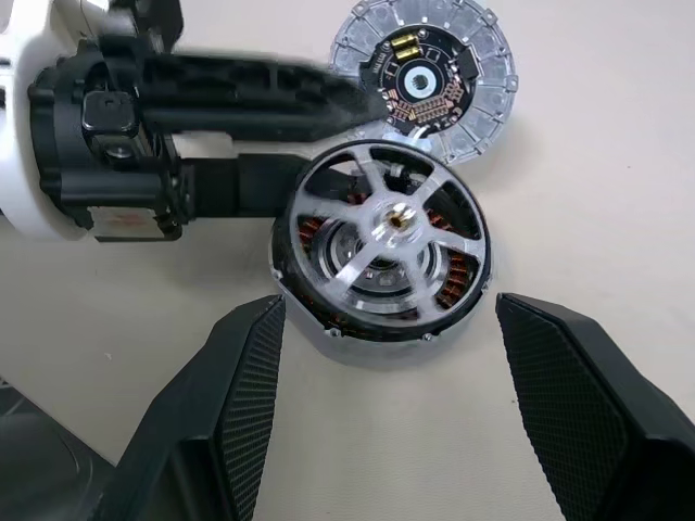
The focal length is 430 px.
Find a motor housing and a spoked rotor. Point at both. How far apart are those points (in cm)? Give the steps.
Motor housing: pixel (379, 254), depth ≈ 14.8 cm
Spoked rotor: pixel (393, 224), depth ≈ 14.9 cm
Gap across the image ≈ 1.2 cm
Depth gap = 14.9 − 14.8 = 0.1 cm
Total distance = √(gap across the image² + depth gap²) = √(1.2² + 0.1²) = 1.2 cm
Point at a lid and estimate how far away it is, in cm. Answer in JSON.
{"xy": [426, 78], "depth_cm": 20.4}
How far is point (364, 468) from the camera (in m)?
0.150
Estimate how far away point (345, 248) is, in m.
0.158
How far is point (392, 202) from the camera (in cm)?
14.9
